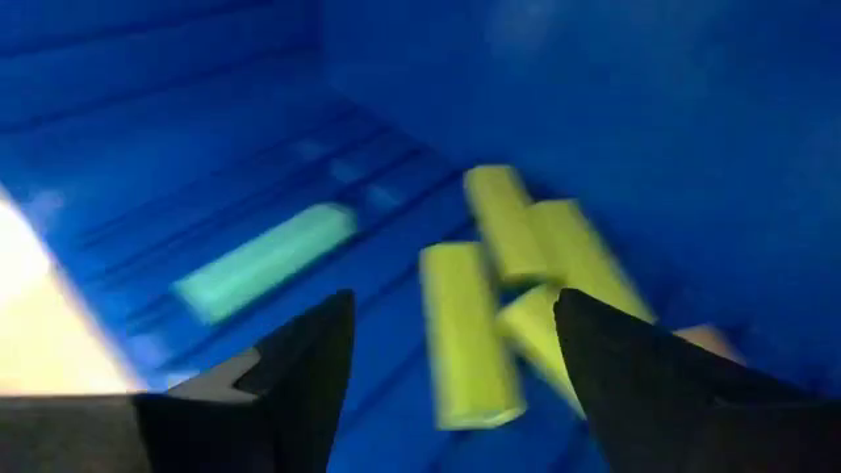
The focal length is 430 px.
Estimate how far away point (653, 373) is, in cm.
6.8
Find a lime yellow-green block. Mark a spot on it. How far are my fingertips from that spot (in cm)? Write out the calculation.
Where the fingertips would meet: pixel (462, 310), depth ≈ 10.9 cm
Lime yellow-green block: pixel (456, 284), depth ≈ 20.2 cm
Ahead = object depth − fingertip depth = 20.2 − 10.9 = 9.3 cm
Right of the fingertips ≈ 0.6 cm
Down from the fingertips ≈ 0.4 cm
Distance = √(ahead² + right² + down²) = √(9.3² + 0.6² + 0.4²) = 9.3 cm
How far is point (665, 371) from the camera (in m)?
0.066
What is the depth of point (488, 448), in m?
0.164
